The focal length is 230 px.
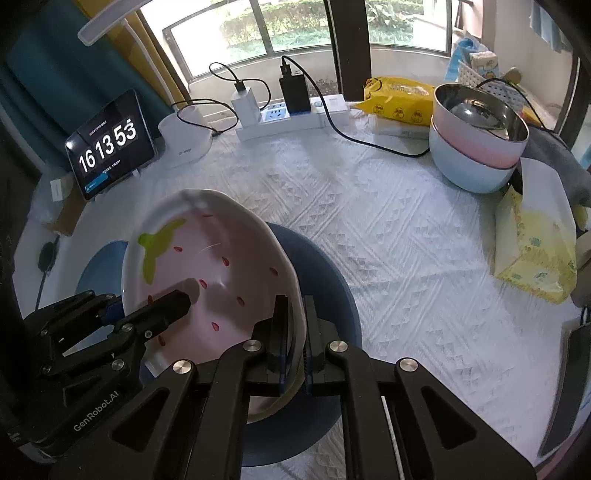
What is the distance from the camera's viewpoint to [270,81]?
56.05 inches

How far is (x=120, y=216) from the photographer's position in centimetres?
33.7

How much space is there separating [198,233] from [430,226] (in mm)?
219

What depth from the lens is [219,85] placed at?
148.5 cm

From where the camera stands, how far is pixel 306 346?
0.263 feet

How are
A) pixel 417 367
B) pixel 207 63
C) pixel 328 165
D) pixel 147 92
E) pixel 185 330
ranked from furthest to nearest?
pixel 207 63, pixel 147 92, pixel 328 165, pixel 185 330, pixel 417 367

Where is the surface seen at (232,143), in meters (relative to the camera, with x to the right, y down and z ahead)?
(-0.103, -0.170, 0.359)

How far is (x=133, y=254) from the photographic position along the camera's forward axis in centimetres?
11.9

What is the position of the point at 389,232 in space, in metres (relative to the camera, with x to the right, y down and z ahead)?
(0.100, -0.010, 0.218)

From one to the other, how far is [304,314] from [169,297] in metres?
0.086

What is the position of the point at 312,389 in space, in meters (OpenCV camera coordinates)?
(0.007, 0.049, 0.064)

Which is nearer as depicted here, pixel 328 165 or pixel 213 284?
pixel 213 284

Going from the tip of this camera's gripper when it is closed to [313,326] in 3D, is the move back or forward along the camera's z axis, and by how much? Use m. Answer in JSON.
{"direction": "back", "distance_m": 0.041}

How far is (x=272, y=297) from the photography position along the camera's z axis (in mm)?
135

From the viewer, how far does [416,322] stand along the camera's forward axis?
6.64 inches

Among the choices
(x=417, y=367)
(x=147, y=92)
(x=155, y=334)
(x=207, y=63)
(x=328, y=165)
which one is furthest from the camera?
(x=207, y=63)

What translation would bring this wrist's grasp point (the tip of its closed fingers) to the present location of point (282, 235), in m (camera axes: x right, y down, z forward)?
(-0.007, -0.041, 0.019)

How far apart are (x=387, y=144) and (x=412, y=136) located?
0.145ft

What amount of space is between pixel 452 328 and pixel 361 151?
0.243 meters

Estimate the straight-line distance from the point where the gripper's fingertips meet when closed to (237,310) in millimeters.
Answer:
44

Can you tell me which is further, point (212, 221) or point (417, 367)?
point (212, 221)

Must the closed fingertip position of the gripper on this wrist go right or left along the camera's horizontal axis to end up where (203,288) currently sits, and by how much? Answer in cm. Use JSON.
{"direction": "left", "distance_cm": 6.5}

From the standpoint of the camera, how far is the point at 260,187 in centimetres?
28.9

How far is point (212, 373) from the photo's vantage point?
0.215 feet

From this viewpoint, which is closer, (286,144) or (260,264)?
(260,264)

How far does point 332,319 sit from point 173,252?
10.9cm

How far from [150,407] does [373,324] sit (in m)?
0.177
